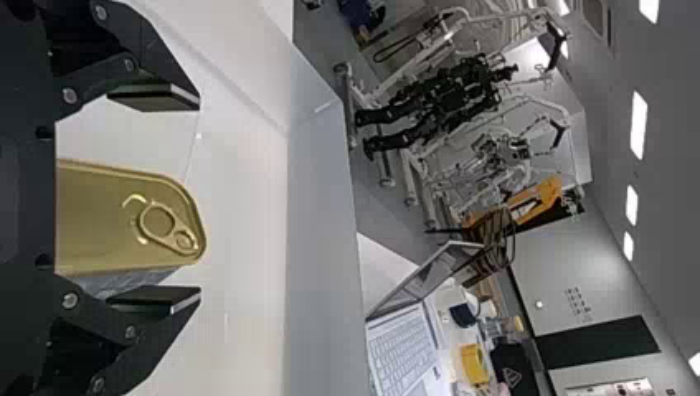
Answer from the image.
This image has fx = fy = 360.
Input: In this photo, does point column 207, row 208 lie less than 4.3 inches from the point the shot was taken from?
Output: Nope
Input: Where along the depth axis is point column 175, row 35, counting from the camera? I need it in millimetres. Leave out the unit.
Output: 271
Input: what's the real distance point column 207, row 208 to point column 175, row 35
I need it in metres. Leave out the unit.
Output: 0.135
